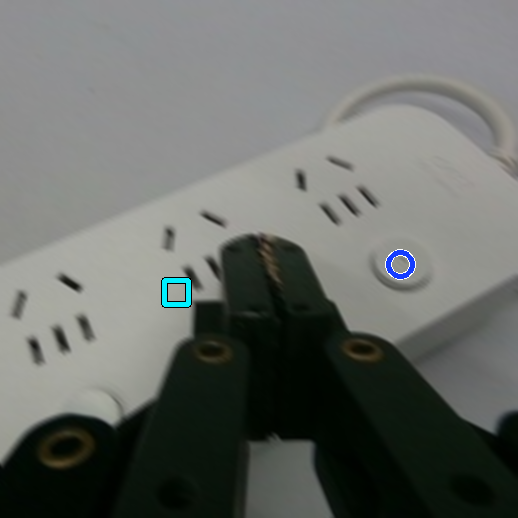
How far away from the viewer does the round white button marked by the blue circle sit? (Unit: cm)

Its depth is about 11.7 centimeters.

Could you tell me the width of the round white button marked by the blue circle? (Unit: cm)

My estimate is 1.4 centimeters.

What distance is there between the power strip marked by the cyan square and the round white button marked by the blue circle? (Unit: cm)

My estimate is 5.7 centimeters.

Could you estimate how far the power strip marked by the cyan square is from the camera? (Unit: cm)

Maybe 11.8 centimeters.

